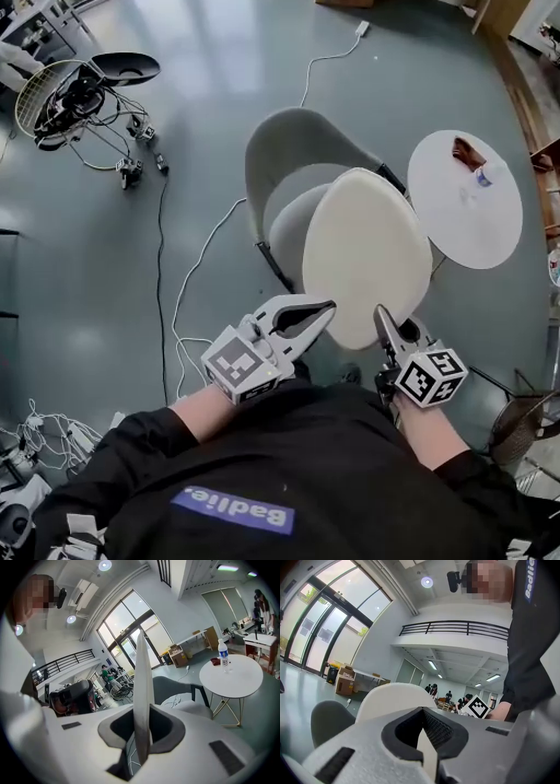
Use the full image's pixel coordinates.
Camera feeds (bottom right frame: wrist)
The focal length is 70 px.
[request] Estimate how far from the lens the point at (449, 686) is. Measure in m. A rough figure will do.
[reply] 6.00
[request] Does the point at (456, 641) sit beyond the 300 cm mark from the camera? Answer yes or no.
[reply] No
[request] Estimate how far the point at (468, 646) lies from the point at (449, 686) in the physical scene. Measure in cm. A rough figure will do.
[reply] 496
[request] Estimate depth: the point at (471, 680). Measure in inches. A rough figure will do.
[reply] 174
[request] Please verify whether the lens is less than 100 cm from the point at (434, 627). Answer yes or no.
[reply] No
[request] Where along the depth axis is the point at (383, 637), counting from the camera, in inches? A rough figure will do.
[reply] 108
